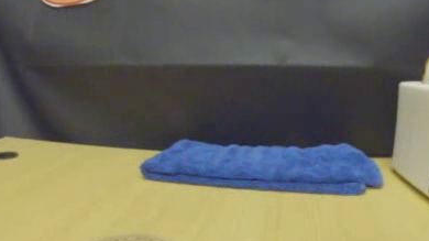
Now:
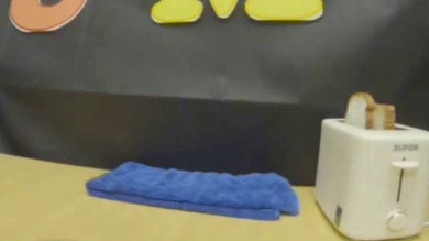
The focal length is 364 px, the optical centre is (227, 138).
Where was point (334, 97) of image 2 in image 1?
[408, 59]
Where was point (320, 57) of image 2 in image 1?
[389, 18]
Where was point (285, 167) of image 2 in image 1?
[354, 138]
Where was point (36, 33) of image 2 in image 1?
[69, 7]
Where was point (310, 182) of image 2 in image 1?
[386, 152]
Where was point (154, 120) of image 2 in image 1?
[211, 93]
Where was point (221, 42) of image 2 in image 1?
[280, 5]
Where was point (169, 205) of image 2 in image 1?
[244, 183]
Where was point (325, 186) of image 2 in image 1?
[406, 155]
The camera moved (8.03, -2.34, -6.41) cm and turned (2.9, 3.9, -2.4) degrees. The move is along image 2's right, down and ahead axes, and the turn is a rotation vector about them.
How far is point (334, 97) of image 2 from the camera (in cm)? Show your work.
Match in image 1: (408, 59)
Lens distortion: too large to triangulate
Estimated depth ≈ 67.5 cm
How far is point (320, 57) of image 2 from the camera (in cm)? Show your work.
Match in image 1: (389, 18)
Lens distortion: too large to triangulate
Estimated depth ≈ 66.3 cm
